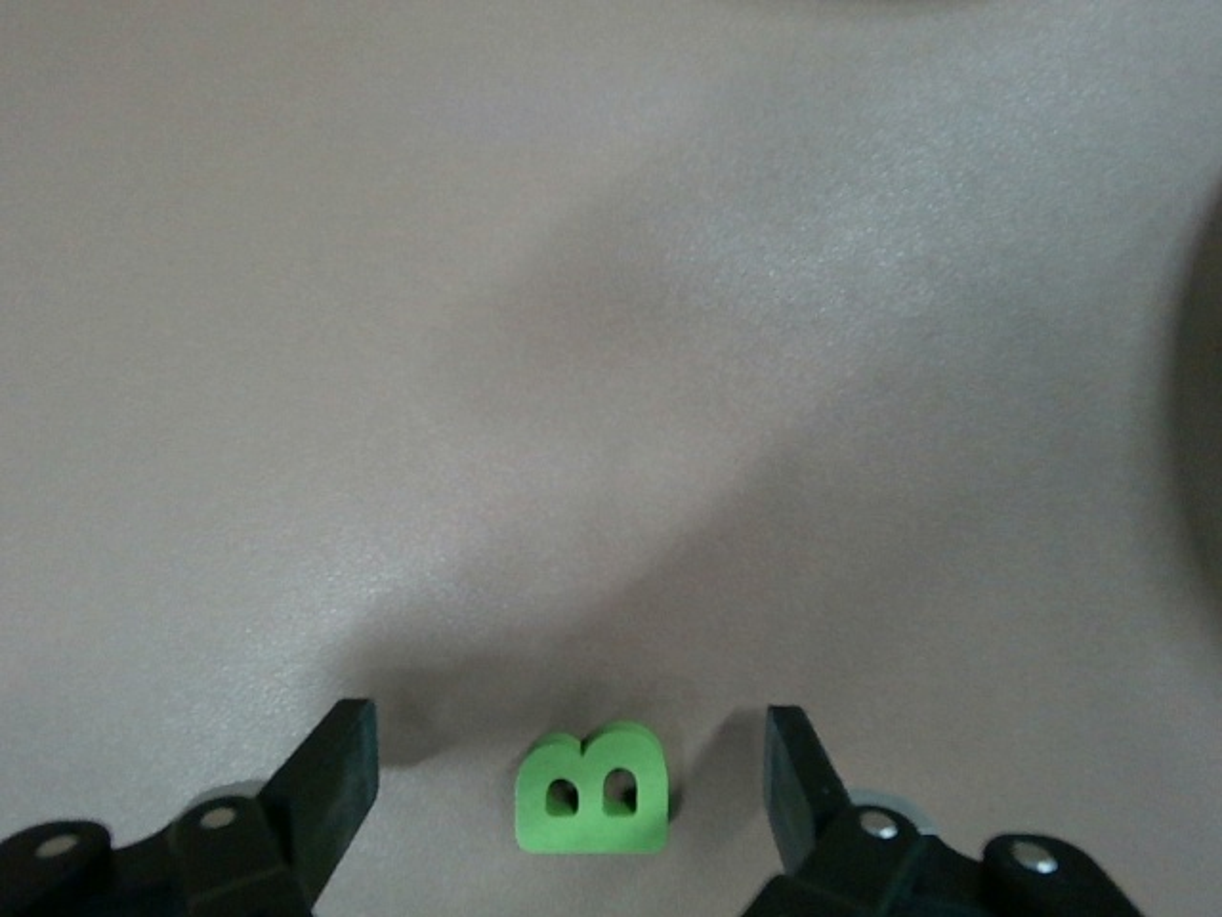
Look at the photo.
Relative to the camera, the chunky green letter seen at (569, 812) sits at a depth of 15.1 cm.
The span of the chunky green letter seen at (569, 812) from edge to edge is 3.1 cm.
